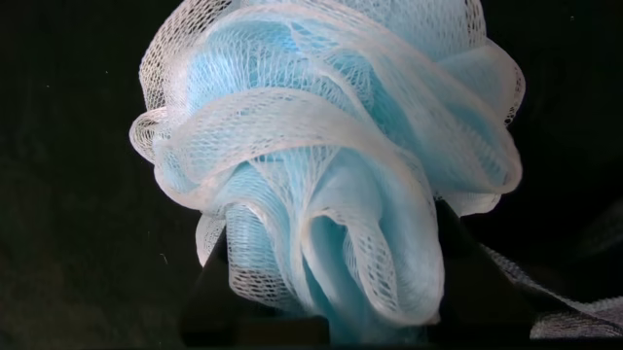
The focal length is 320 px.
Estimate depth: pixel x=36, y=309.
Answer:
Looks like 239 millimeters.
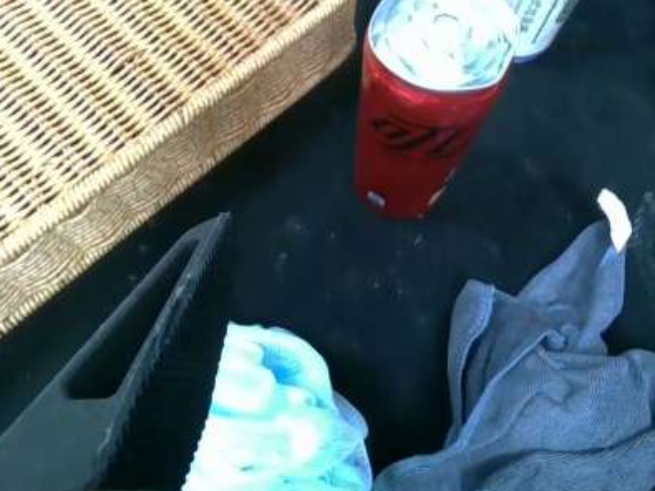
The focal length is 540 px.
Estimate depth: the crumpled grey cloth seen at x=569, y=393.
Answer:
Looks like 251 millimeters.
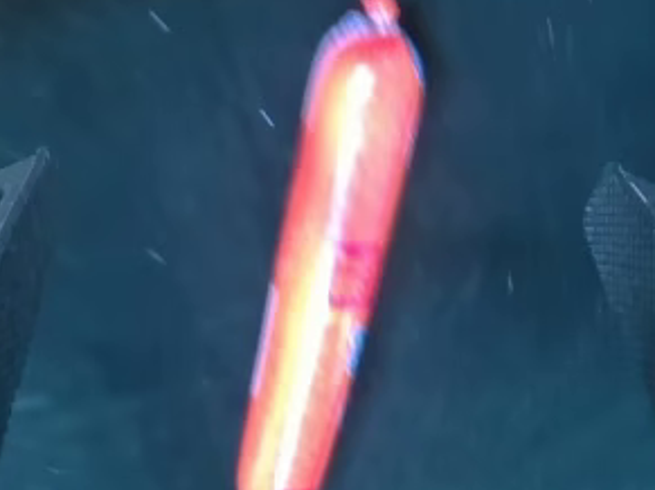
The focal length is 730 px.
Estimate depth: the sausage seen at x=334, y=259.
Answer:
Looks like 197 millimeters.
